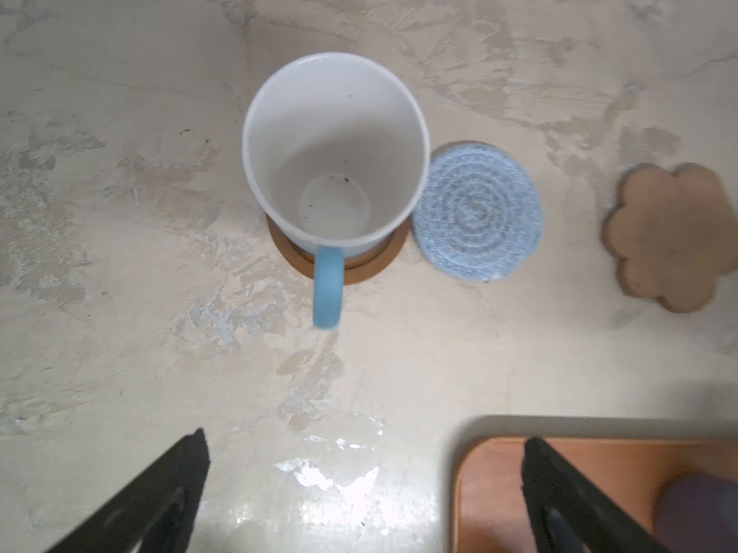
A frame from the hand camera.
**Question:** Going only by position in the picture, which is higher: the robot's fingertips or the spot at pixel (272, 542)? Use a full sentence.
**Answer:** In the picture, the robot's fingertips appear higher than the spot at pixel (272, 542).

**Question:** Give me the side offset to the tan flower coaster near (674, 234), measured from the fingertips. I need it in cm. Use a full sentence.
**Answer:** The side-to-side move that centers the gripper on the tan flower coaster near (674, 234) is 26 cm right.

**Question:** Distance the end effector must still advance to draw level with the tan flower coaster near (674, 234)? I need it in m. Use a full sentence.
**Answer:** To be level with the tan flower coaster near (674, 234), the gripper must still advance 0.19 m.

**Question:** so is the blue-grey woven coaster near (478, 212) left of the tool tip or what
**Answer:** No

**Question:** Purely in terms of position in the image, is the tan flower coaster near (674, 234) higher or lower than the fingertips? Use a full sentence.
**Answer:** The tan flower coaster near (674, 234) is higher in the image.

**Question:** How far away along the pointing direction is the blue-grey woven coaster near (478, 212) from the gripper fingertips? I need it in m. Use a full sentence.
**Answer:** The along-axis distance from the fingertips to the blue-grey woven coaster near (478, 212) works out to 0.19 m.

